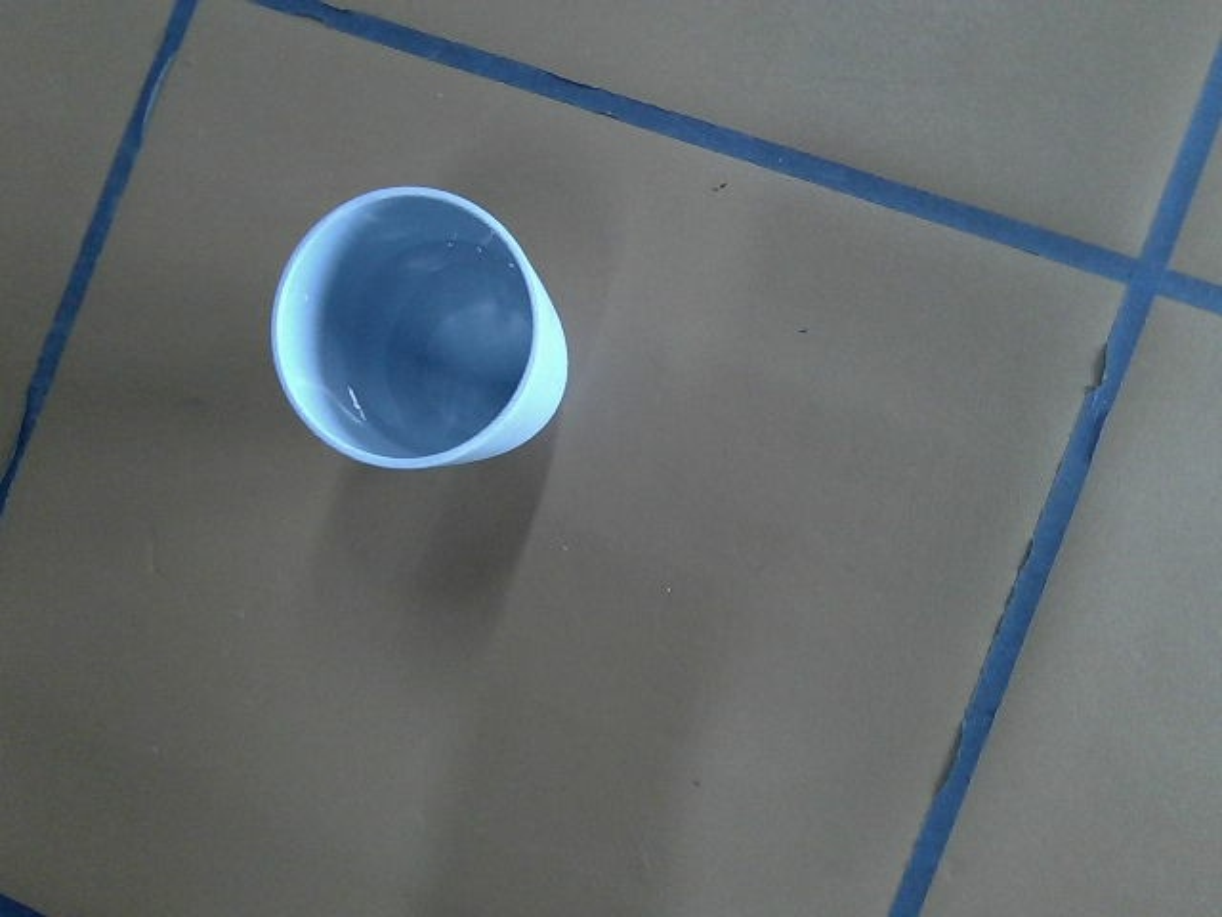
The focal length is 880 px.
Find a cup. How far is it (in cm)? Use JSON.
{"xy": [422, 358], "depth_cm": 33.4}
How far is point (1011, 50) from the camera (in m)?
0.329
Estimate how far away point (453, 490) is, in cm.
34.9
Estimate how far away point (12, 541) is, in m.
0.370
